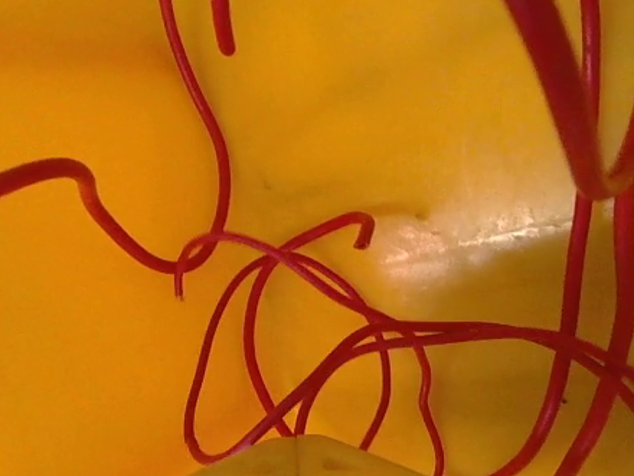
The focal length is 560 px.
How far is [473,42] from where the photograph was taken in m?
0.106

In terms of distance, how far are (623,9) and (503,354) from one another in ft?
0.210

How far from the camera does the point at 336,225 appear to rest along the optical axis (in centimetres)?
12.8

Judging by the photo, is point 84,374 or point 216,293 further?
point 216,293

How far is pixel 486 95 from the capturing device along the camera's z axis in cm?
10.6

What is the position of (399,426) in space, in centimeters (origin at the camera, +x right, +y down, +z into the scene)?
(1.9, 4.3, 12.9)

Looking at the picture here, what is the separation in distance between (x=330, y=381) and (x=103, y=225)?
6.5 cm

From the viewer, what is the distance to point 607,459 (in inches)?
4.14

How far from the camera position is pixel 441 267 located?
11.7cm

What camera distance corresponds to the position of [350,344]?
0.130m

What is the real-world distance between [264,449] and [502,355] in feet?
0.178

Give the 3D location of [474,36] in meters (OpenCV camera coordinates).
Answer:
(0.029, -0.037, 0.106)

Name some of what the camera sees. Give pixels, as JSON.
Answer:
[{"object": "thin red cord", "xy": [479, 326]}]

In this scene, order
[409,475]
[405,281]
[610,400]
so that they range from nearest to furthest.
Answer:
[409,475]
[610,400]
[405,281]

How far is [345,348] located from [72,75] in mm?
85

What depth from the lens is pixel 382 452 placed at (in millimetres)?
133

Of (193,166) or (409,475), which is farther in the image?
(193,166)

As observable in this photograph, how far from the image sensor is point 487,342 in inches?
4.50
